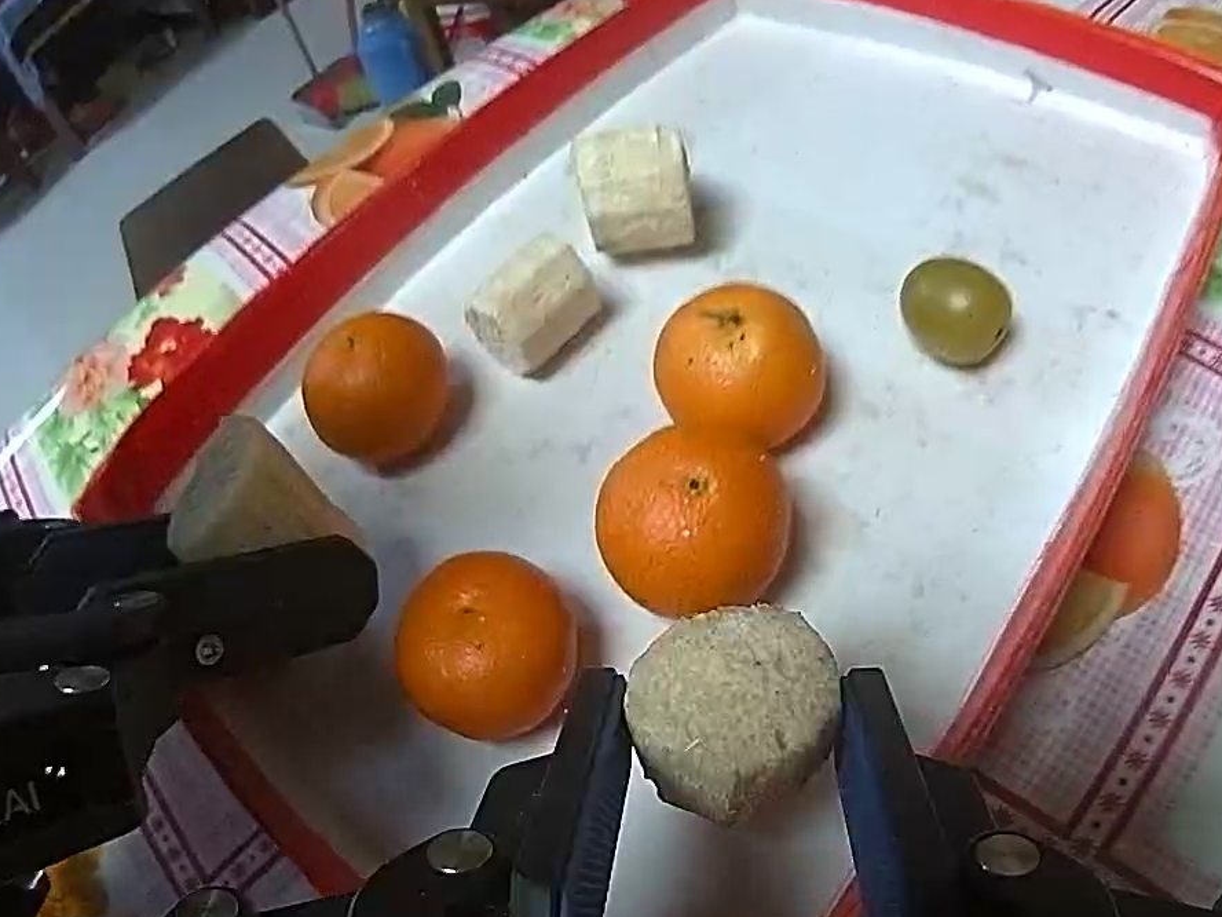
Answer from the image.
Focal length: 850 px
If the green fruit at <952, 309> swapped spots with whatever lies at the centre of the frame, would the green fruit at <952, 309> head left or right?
Left

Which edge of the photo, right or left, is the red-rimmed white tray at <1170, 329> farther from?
Left

